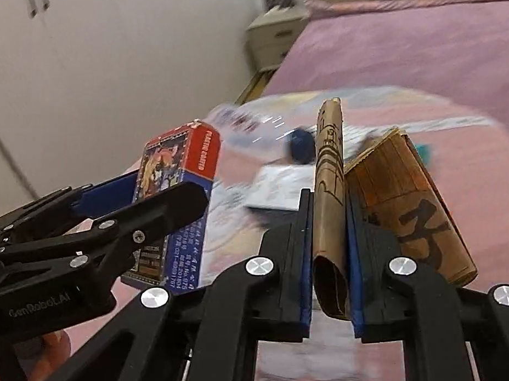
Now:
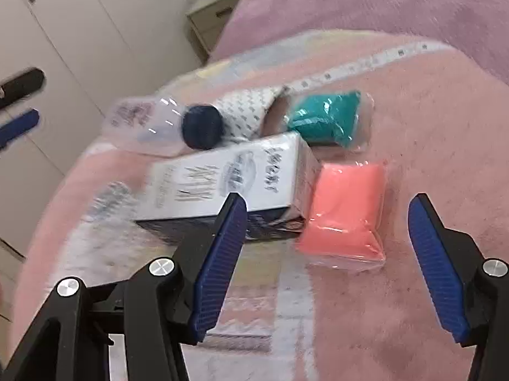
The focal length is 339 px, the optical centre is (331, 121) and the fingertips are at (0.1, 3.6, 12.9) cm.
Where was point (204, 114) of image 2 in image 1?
[305, 136]
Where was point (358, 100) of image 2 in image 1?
[428, 152]
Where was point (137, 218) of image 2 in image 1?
[250, 205]
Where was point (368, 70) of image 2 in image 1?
[436, 130]
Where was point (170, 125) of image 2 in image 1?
[274, 138]
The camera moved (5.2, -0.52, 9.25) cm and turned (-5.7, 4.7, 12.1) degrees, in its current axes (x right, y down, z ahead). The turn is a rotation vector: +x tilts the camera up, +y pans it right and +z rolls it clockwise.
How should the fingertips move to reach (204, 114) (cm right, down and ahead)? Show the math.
Match in image 1: (305, 136)
Lens distortion: too large to triangulate
Depth ≈ 27.1 cm
Right of the camera ≈ -10.7 cm
Down from the camera ≈ -0.6 cm
From the fingertips = (right, down, depth) − fingertips = (-10.7, -0.6, 27.1) − (0.1, 3.6, 12.9) = (-10.8, -4.2, 14.2) cm
Between the fingers? no
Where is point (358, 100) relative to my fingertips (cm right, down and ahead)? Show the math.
Match in image 1: (428, 152)
Lens distortion: too large to triangulate
Depth ≈ 25.0 cm
Right of the camera = (x − centre x) × depth / focal length = (358 − 331) × 25.0 / 339 = 2.0 cm
Down from the camera = (y − centre y) × depth / focal length = (100 − 121) × 25.0 / 339 = -1.5 cm
From the fingertips = (right, down, depth) − fingertips = (2.0, -1.5, 25.0) − (0.1, 3.6, 12.9) = (1.9, -5.1, 12.1) cm
Between the fingers? no
